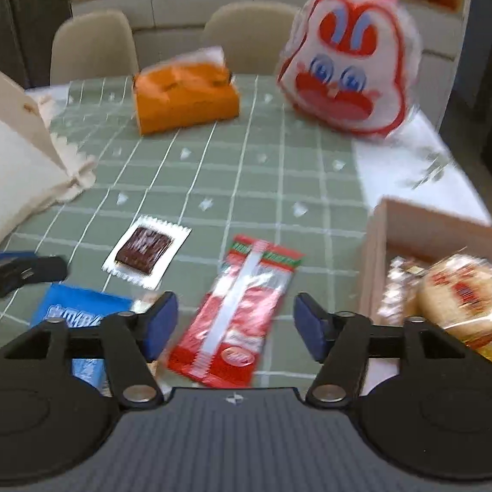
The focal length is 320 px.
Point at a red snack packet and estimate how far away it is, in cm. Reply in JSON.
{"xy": [217, 353], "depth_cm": 22.3}
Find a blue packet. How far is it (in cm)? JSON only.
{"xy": [83, 308], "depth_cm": 24.3}
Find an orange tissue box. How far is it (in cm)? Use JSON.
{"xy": [179, 94], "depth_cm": 42.5}
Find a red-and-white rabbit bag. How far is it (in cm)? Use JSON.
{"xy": [351, 55], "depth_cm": 36.8}
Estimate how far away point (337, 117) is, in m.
0.430
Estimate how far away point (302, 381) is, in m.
0.210
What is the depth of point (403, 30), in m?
0.322
